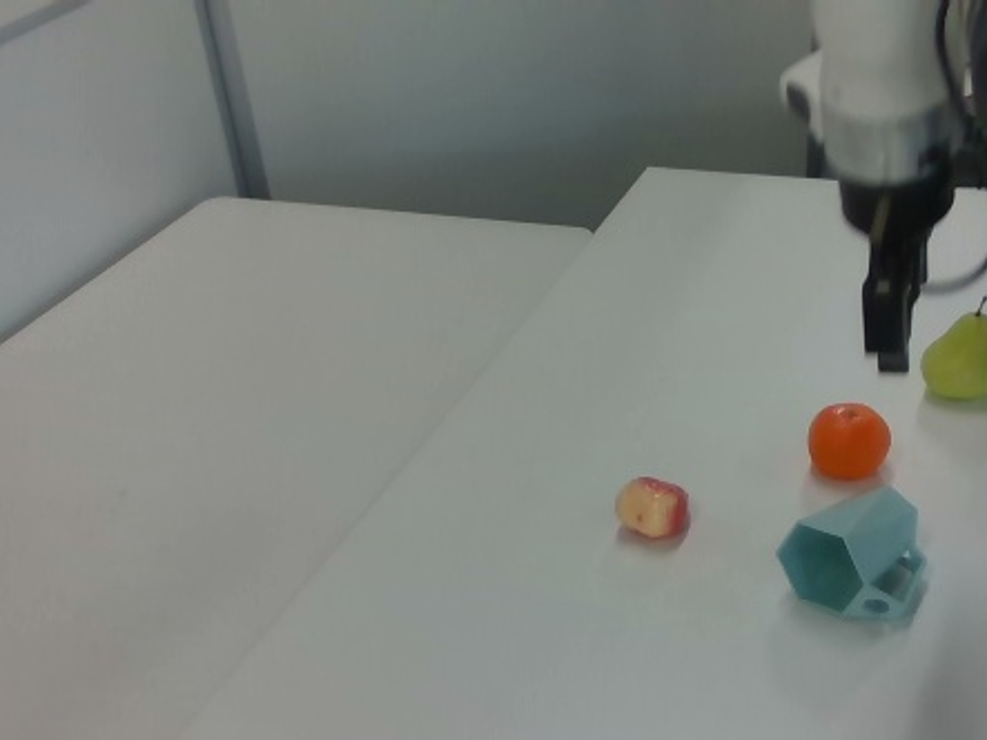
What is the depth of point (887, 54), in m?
0.786
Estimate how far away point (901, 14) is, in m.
0.766
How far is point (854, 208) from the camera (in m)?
0.900
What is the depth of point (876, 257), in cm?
91.8
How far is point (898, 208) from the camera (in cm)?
88.2
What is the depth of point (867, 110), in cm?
82.0
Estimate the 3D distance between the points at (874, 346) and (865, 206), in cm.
9.9
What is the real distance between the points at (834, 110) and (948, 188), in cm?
10.4
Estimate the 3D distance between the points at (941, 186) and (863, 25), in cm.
14.3
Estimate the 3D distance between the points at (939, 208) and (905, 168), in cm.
5.6
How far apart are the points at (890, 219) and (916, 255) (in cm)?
5.0
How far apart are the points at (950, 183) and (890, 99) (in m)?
0.104
